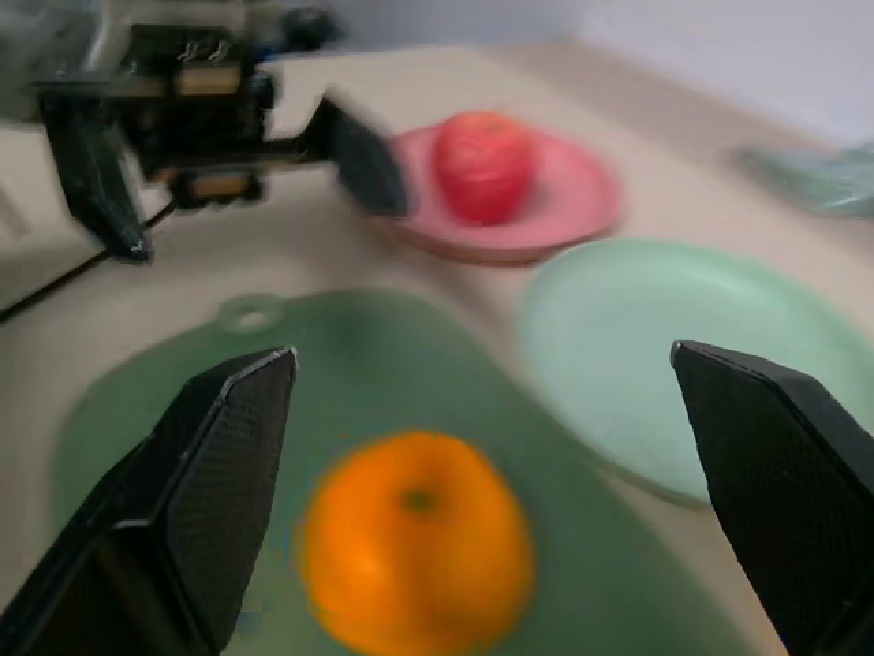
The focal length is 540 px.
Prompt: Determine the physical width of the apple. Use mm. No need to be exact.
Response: 77 mm

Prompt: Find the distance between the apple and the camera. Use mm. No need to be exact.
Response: 363 mm

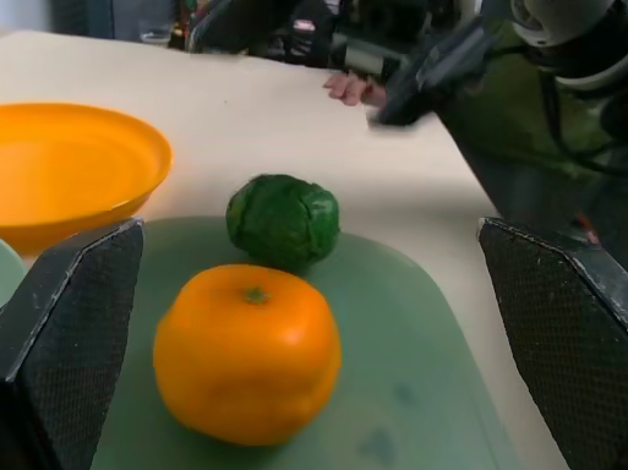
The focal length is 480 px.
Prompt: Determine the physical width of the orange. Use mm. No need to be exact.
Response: 69 mm

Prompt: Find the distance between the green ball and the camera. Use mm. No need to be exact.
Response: 255 mm

